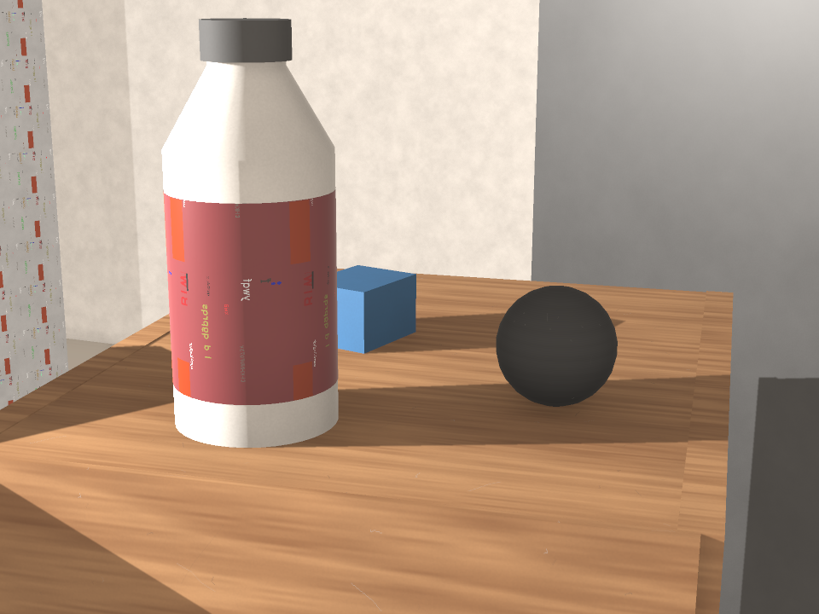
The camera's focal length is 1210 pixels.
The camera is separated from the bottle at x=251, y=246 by 15.2 inches.
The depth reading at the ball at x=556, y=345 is 16.5 inches.
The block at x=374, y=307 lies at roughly 20.0 inches from the camera.
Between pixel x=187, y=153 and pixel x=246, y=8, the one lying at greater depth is pixel x=246, y=8.
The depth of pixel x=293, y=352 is 15.7 inches.
